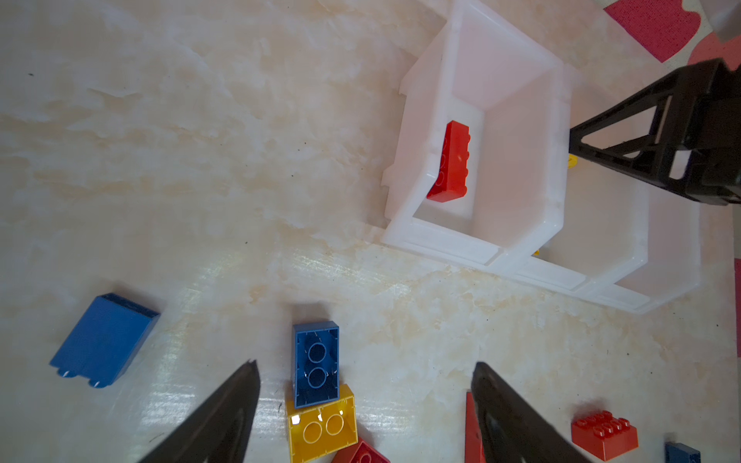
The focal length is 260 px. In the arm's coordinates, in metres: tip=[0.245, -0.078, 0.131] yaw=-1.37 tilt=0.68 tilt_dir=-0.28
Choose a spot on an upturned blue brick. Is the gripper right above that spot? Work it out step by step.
Upturned blue brick: pixel (317, 363)
Spot straight below the gripper: (309, 313)
Error right in the picture: about 0.003 m
Error up in the picture: about -0.029 m
Picture right, in the arm's axes = (cos(yaw), sin(yaw)) = (cos(-1.37), sin(-1.37)) = (0.199, -0.980)
Picture up, in the arm's axes = (-sin(yaw), cos(yaw)) = (0.980, 0.199)
Move = error right * picture right + error up * picture up = 0.003 * (0.199, -0.980) + (-0.029) * (0.980, 0.199) = (-0.028, -0.009) m
Goal = tip + move = (0.245, -0.078) + (-0.028, -0.009) = (0.217, -0.087) m
Length of the move = sqrt((-0.028)^2 + (-0.009)^2) = 0.029 m
Lined up (within 0.02 m)? 0.029 >= 0.02, so no
